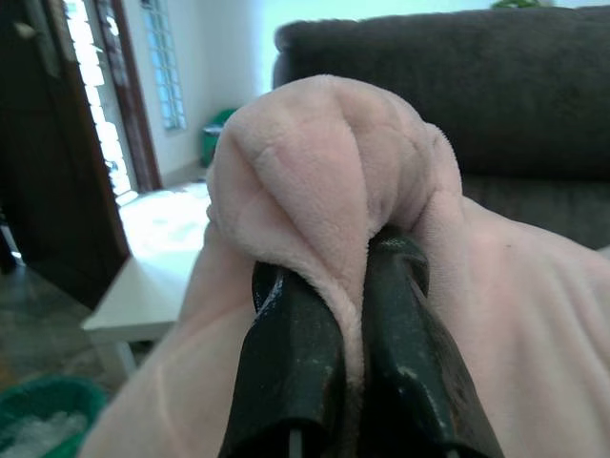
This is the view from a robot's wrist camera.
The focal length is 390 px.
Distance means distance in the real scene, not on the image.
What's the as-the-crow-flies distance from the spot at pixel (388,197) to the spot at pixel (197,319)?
2.6 inches.

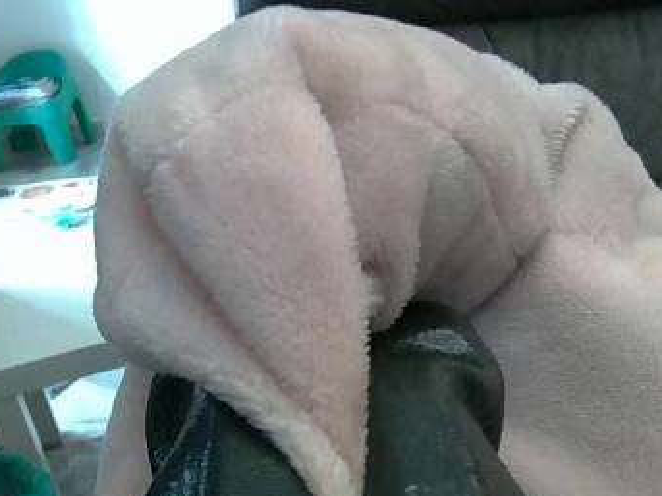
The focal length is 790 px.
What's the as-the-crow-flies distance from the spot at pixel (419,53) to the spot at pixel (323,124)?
0.8 inches.

